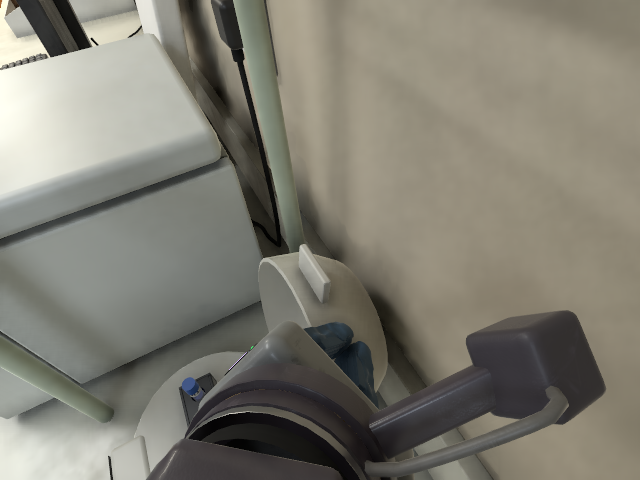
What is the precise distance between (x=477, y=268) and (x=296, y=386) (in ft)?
0.398

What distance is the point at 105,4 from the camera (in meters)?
1.360

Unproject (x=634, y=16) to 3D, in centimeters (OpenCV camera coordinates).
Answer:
(7.7, -5.5, 9.1)

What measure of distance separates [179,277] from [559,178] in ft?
1.190

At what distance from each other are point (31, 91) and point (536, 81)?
472mm

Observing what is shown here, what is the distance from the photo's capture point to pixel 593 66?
0.341ft

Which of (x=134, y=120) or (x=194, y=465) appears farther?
(x=134, y=120)

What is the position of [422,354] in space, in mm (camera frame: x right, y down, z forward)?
(83, 93, 302)

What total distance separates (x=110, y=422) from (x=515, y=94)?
48.9 centimetres

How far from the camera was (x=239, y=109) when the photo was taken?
0.574 m

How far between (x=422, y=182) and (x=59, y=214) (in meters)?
0.281

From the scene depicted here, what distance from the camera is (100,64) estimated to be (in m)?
0.423

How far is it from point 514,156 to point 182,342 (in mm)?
447

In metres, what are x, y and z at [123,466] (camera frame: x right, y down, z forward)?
(-0.179, 0.206, 0.339)

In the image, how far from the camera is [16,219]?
28.3 cm

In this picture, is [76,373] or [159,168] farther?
[76,373]

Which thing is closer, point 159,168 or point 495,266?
point 495,266

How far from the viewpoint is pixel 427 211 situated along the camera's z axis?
210 millimetres

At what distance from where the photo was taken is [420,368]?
0.319 metres

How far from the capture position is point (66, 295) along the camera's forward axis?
1.138ft

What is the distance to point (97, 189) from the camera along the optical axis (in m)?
0.297

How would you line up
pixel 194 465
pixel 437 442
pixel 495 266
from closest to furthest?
pixel 194 465
pixel 495 266
pixel 437 442

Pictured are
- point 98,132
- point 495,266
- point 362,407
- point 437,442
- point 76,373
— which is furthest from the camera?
point 76,373
